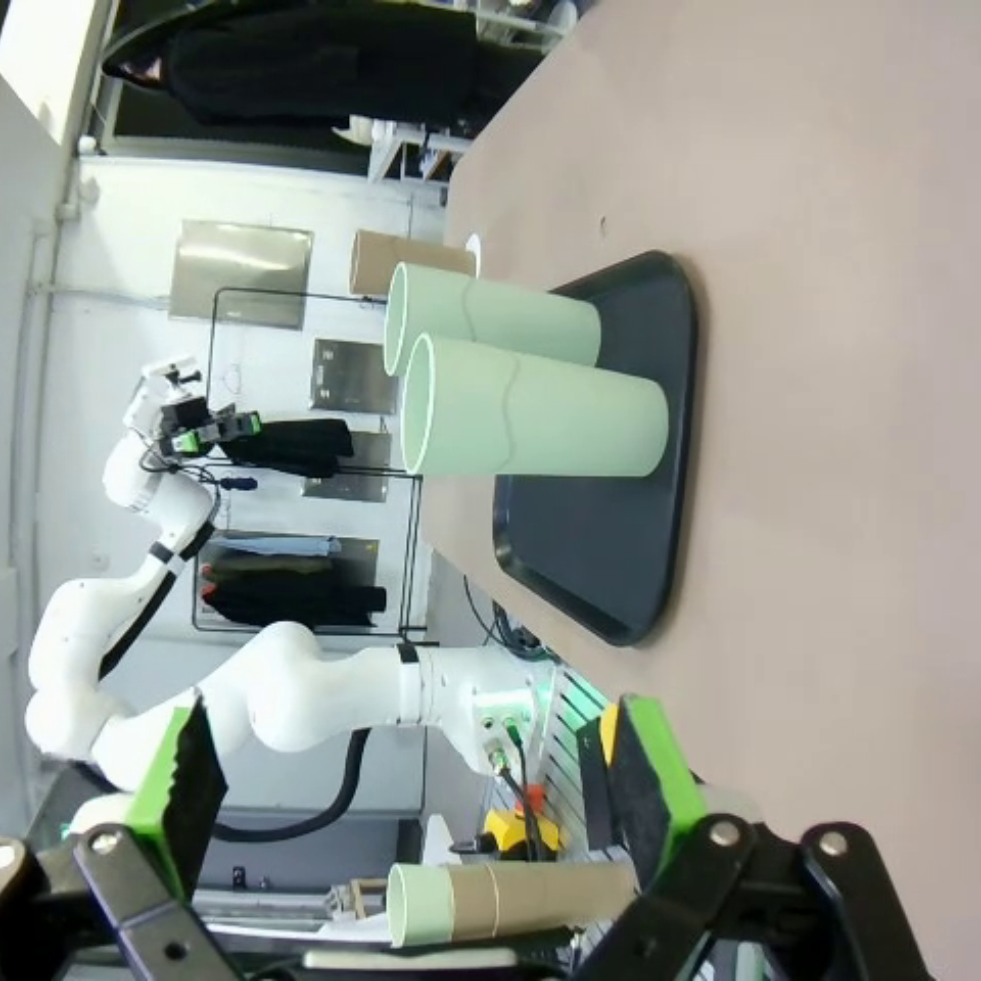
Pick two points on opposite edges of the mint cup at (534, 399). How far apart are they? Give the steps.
Real span ≈ 7.1 cm
Edge pixels: (534, 356), (534, 473)
Span in the image = 473 - 356 = 117 px
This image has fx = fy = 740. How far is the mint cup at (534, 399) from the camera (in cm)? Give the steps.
Distance from the camera = focal length × real span / span in the image = 740 × 7.1 / 117 = 44.9 cm
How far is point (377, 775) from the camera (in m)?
4.731
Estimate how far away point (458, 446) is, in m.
0.421
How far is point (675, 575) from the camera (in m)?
0.434
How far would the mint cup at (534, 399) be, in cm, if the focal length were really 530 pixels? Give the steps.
Distance from the camera = focal length × real span / span in the image = 530 × 7.1 / 117 = 32.2 cm
